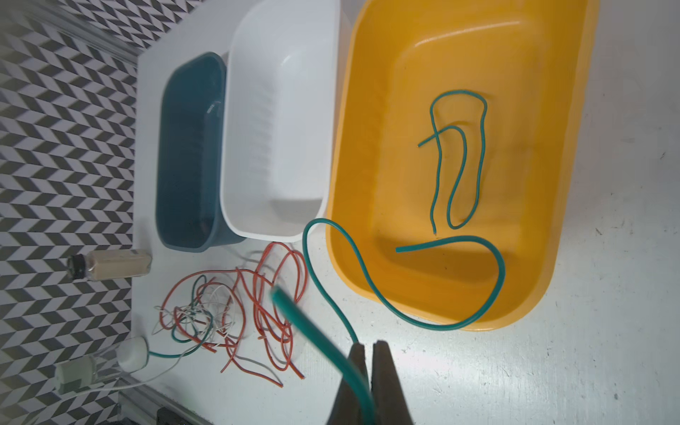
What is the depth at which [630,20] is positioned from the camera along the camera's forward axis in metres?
0.17

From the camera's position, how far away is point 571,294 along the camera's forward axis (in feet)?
0.58

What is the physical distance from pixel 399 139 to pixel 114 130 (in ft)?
2.42

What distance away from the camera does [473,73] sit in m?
0.22

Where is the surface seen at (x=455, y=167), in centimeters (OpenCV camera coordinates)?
(8.9, -4.5, 22.1)

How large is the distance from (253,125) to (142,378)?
0.58 meters

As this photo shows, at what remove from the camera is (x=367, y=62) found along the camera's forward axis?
219mm

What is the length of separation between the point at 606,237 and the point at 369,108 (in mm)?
210

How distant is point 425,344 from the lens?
0.23 m

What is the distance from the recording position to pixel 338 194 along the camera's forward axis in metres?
0.21

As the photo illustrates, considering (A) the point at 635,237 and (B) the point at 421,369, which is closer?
(A) the point at 635,237

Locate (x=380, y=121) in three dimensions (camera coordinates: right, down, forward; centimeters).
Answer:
(2.3, -9.6, 24.9)

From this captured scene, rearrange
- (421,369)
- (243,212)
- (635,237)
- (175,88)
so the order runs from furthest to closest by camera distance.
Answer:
(175,88) → (243,212) → (421,369) → (635,237)

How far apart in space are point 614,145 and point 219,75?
0.47 m

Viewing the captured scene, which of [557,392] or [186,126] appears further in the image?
[186,126]

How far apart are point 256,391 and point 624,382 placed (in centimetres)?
39.5

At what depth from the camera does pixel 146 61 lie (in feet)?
1.96

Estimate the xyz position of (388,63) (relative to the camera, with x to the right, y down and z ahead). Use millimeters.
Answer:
(30, -149, 242)

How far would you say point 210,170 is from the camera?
427mm

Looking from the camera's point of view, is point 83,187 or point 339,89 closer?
point 339,89

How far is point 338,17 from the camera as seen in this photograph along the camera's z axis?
0.21 meters

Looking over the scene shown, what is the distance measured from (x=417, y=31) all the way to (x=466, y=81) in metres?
0.07

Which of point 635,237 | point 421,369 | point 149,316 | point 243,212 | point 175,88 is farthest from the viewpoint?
point 149,316
